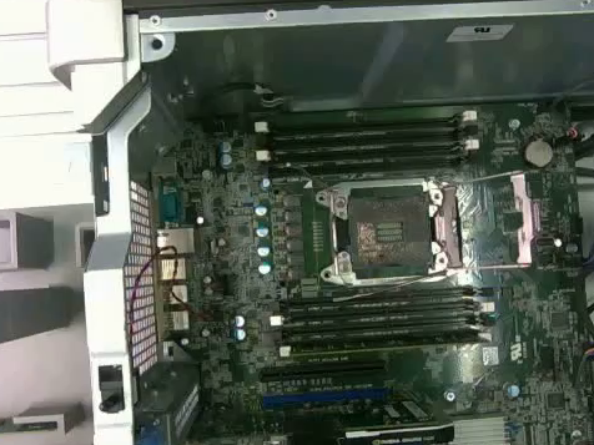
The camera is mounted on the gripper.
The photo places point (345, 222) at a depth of 36.1 cm.
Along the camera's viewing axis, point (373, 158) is 36.7 cm out.
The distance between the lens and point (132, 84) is 21.7 cm.
